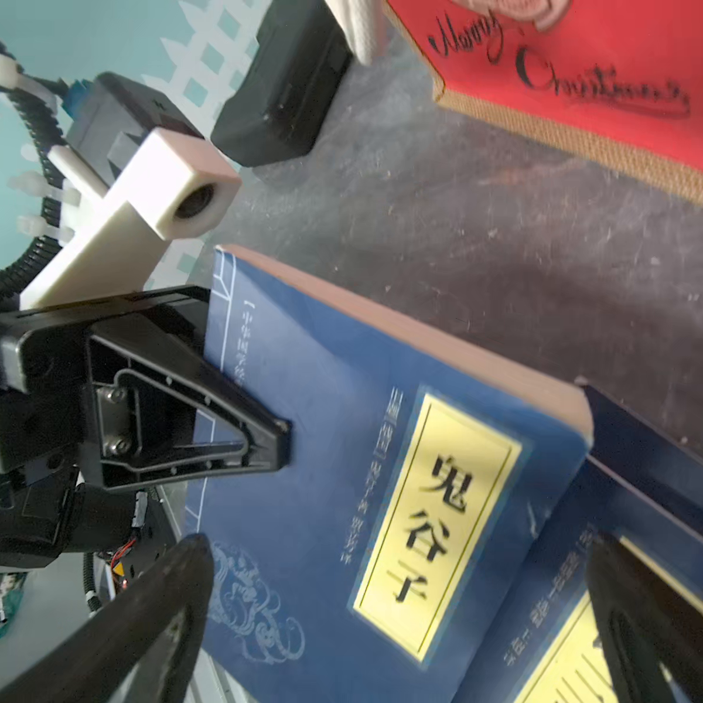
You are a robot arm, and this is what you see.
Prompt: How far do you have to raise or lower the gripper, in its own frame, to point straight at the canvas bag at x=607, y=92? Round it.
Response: Move 10 centimeters up.

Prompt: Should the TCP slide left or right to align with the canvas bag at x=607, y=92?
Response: My answer: right.

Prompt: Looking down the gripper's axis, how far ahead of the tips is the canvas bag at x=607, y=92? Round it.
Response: I'd say 15 centimeters.

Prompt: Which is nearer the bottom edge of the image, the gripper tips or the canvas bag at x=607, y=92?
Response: The gripper tips are closer to the bottom edge than the canvas bag at x=607, y=92.

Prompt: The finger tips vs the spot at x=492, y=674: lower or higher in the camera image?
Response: The finger tips are higher in the camera image.

